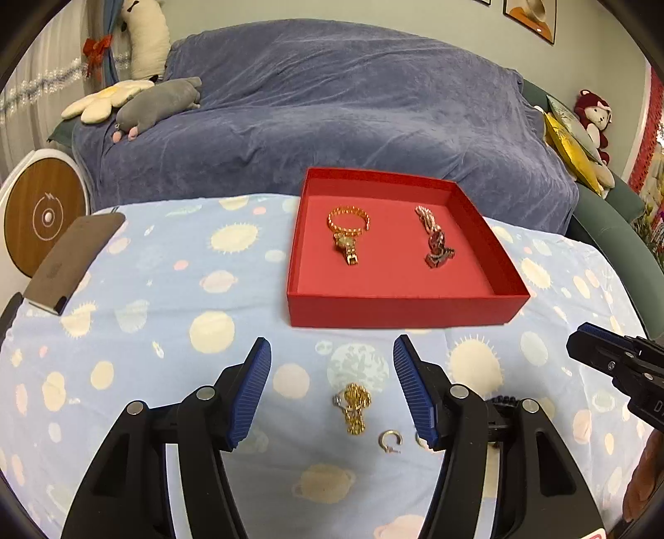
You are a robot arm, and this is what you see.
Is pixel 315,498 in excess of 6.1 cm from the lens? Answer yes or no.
Yes

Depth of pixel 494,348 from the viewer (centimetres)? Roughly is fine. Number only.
23

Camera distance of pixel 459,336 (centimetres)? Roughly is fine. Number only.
23

